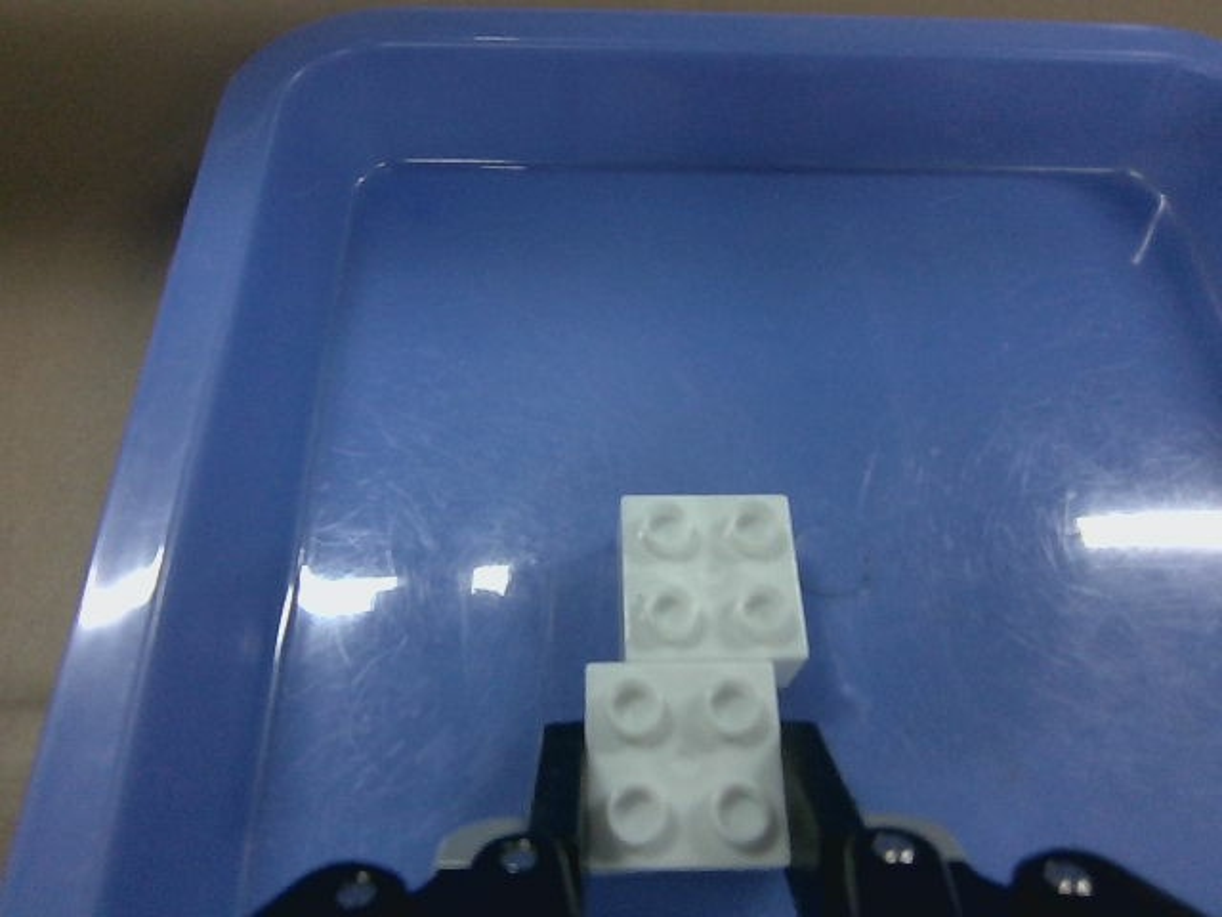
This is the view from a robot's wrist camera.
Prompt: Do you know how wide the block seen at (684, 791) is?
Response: ~3.0 centimeters

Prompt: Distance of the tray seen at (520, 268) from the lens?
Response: ~21.9 centimeters

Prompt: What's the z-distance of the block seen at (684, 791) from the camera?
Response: ~14.0 centimeters

